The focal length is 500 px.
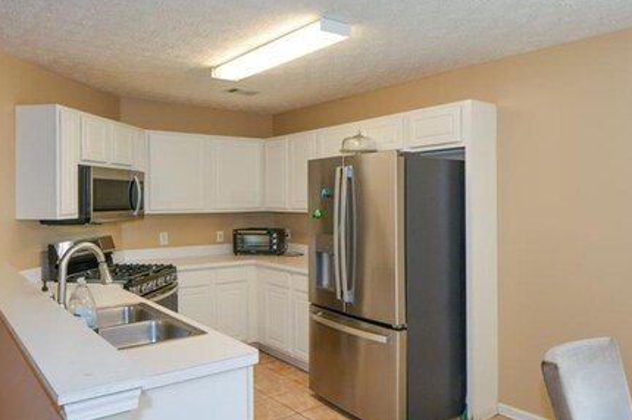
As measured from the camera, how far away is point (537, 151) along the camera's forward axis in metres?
3.13

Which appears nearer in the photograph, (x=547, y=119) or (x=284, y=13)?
(x=284, y=13)

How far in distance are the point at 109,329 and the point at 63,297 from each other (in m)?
0.37

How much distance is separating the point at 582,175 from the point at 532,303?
0.84 meters

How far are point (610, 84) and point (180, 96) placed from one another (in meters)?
3.24

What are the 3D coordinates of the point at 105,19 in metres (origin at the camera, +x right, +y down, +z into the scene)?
(-1.06, -0.96, 2.46)

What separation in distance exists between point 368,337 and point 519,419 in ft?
3.68

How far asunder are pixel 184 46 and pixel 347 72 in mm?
1232

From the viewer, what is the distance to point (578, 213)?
9.67 ft

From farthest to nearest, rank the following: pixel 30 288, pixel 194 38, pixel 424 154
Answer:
pixel 424 154, pixel 194 38, pixel 30 288

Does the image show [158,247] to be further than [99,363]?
Yes

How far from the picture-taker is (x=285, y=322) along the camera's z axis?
14.1ft

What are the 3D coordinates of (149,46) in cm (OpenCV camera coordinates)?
(-98, -97, 290)

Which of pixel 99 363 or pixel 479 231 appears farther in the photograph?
pixel 479 231

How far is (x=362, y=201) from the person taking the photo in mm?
3160

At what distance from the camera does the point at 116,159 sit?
3.77 metres

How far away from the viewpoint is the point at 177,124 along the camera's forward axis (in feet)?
15.6

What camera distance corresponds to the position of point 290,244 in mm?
5157

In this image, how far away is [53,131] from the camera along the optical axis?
3.04m

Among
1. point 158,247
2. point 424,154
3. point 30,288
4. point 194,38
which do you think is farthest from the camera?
point 158,247

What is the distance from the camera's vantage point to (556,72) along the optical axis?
302cm

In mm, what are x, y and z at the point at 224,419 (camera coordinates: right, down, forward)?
(-314, 712, 1733)

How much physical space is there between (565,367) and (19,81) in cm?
332
